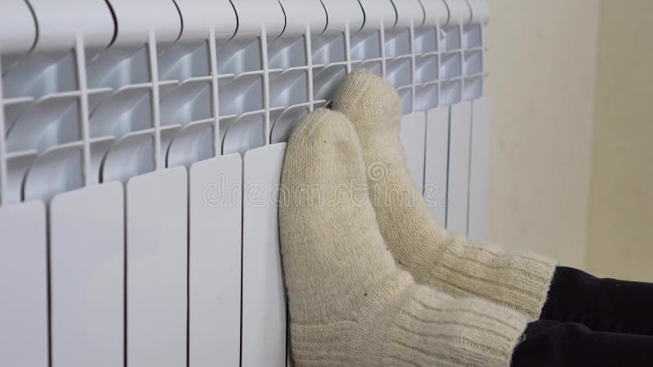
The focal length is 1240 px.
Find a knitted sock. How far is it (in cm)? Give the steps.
Position in the image: (419, 222)
Endpoints: (335, 95), (531, 317)
Size in the image = sqrt((531 - 335)^2 + (317 - 95)^2) = 296 px
Physical size ≈ 31.0 cm
Distance from the camera = focal length * physical size / size in the image = 1240 * 31.0 / 296 = 129.9 cm
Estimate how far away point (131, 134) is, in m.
1.01
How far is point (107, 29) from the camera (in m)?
0.98
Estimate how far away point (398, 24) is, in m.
1.36
